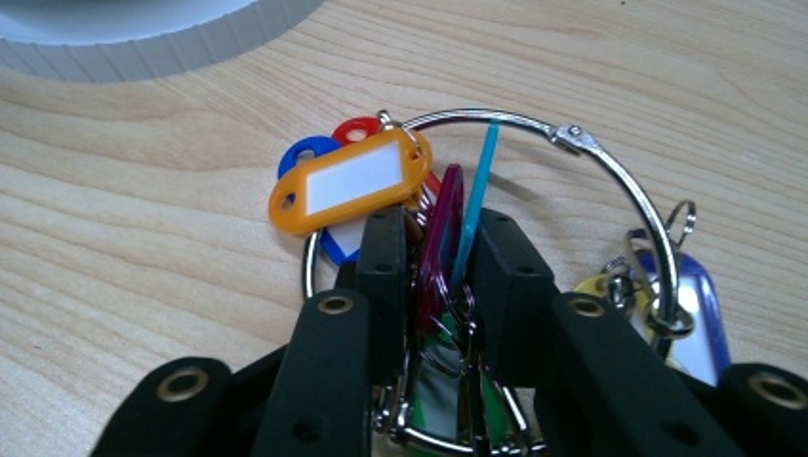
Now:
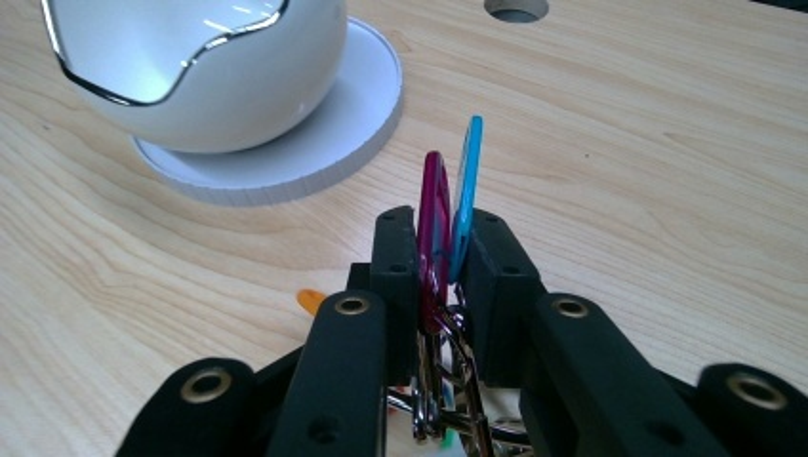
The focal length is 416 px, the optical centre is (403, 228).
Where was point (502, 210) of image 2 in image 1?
[508, 75]
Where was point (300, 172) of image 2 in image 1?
[193, 19]
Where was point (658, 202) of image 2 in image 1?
[729, 60]
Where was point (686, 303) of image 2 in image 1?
[789, 194]
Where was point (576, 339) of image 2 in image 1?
on the gripper
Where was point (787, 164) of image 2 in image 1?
out of view
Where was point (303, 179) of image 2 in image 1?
[200, 32]
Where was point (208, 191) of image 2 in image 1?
[39, 52]
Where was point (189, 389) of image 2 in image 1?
on the gripper
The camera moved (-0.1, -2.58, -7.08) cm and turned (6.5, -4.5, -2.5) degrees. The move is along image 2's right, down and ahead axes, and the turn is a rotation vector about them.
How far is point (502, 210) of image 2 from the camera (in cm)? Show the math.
Same point in image 1: (508, 75)
Lens distortion: small
Corrected for the turn = (508, 75) rotated by (-6.5, 4.5, 2.5) degrees = (545, 129)
Parallax in y = 129 − 210 = -81 px
Pixels from centre = 129 − 228 = -99 px
Depth = (focal length × move down − pixels from centre × move ahead) / parallax = (416 × (-2.58) − (-99) × (-7.08)) / (-81) = (-1073.28 − 700.92) / (-81) = -1774.2 / (-81) = 21.9 cm
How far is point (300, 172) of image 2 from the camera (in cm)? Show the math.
Same point in image 1: (193, 19)
Lens distortion: small
Corrected for the turn = (193, 19) rotated by (-6.5, 4.5, 2.5) degrees = (249, 74)
Parallax in y = 74 − 172 = -98 px
Pixels from centre = 74 − 228 = -154 px
Depth = (focal length × move down − pixels from centre × move ahead) / parallax = (416 × (-2.58) − (-154) × (-7.08)) / (-98) = (-1073.28 − 1090.32) / (-98) = -2163.6 / (-98) = 22.1 cm
